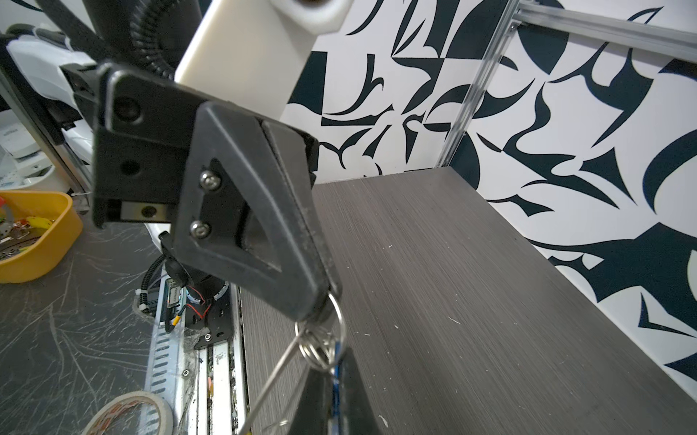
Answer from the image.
The blue key tag at pixel (334, 364): more than 4 centimeters from the lens or not? -> Yes.
Straight-line distance, the blue key tag at pixel (334, 364) to pixel (480, 409)? -> Approximately 43.1 centimeters.
Is pixel (480, 409) more distant from the camera than 20 centimeters? -> Yes.
Can you tell me which is farther away, pixel (376, 263) or pixel (166, 125)? -> Pixel (376, 263).
Compare pixel (546, 301) with pixel (531, 155): which one is closer to the camera? -> Pixel (546, 301).
Q: distance between pixel (383, 240) and pixel (531, 155)? -> Approximately 44.7 centimeters.
